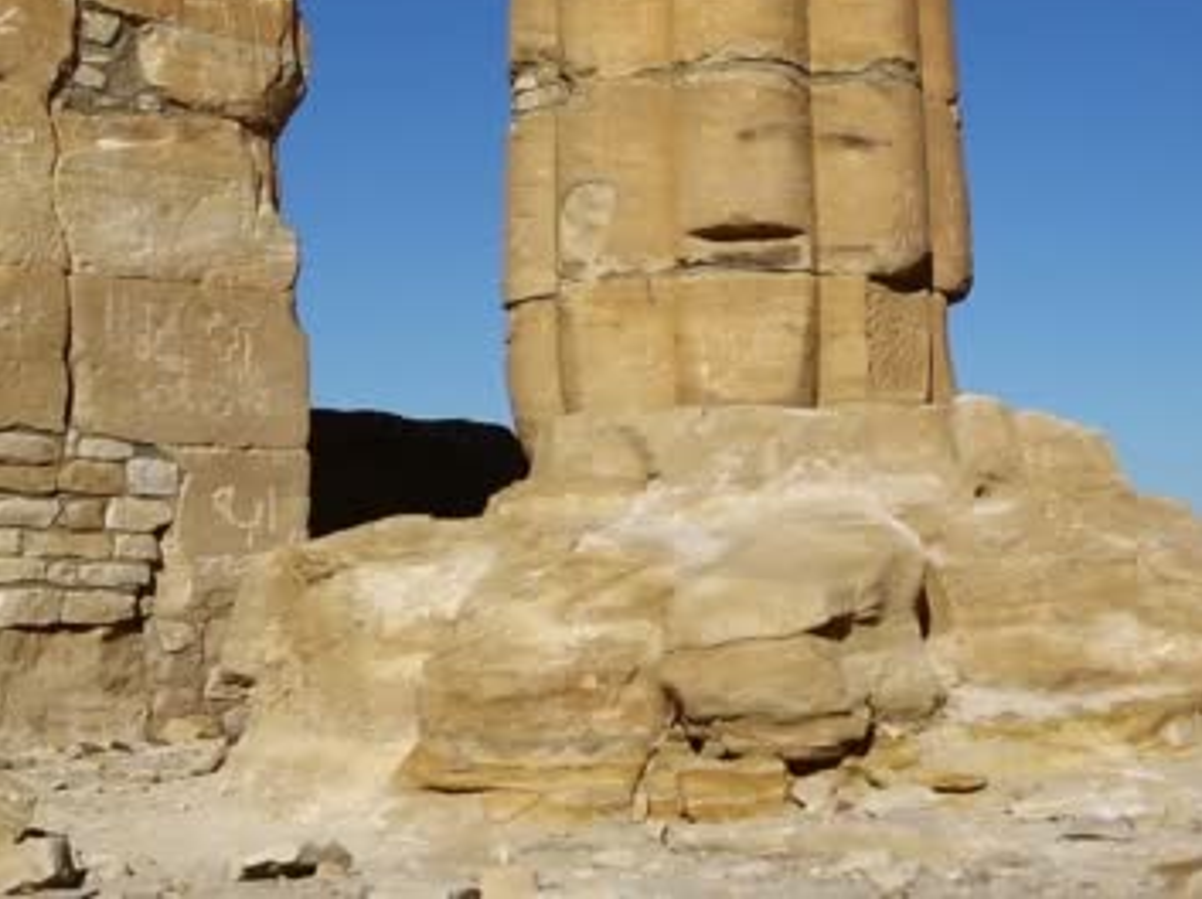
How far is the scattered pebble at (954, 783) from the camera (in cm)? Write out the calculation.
Opposite edges: (927, 783), (988, 783)
Physical size ~ 18.3 cm
Size in the image = 988 - 927 = 61 px
Focal length ~ 2430 px
Depth = focal length * physical size / size in the image = 2430 * 18.3 / 61 = 729.0 cm
